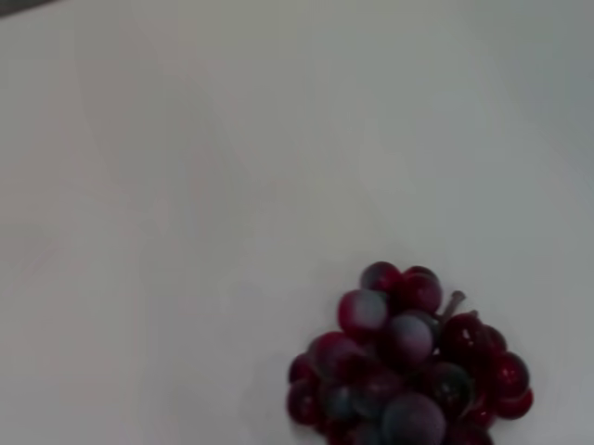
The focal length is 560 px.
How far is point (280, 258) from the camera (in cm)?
29.1
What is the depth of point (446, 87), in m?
0.333
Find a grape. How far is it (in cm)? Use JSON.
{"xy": [362, 308], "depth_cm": 23.3}
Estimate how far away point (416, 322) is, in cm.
22.3
